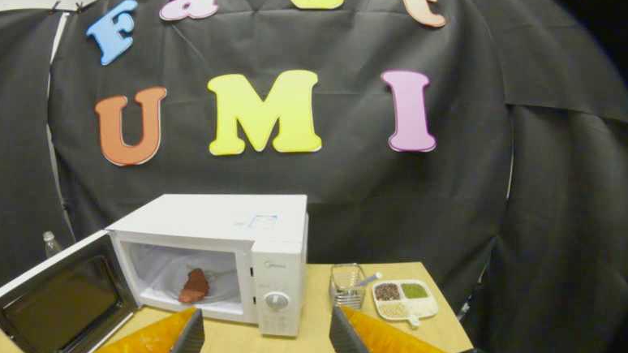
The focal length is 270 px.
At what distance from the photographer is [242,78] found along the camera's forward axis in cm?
78.9

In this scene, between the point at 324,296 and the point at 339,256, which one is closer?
the point at 324,296

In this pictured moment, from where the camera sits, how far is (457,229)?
845 millimetres

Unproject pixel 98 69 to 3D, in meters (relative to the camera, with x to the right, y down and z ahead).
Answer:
(-0.844, -0.570, 0.720)

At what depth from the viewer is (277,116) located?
2.662 feet

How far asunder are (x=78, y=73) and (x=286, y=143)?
1.02 meters

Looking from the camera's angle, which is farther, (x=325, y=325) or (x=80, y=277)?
(x=325, y=325)

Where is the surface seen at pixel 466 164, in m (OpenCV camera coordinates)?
(0.549, -0.068, 0.809)

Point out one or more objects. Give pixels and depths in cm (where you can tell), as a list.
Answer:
- food (194, 287): 52.1 cm
- microwave (223, 257)

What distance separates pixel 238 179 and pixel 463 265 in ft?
3.11

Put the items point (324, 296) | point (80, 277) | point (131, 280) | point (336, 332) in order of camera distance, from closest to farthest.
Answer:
point (336, 332) < point (80, 277) < point (131, 280) < point (324, 296)

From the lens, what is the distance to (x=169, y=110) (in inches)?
30.87

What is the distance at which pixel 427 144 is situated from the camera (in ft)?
2.63

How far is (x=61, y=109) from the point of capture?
72.1 cm

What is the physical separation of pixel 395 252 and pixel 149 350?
905 mm

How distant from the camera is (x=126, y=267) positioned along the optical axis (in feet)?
1.38

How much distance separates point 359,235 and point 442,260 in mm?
372

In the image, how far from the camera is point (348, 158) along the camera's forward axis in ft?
2.69
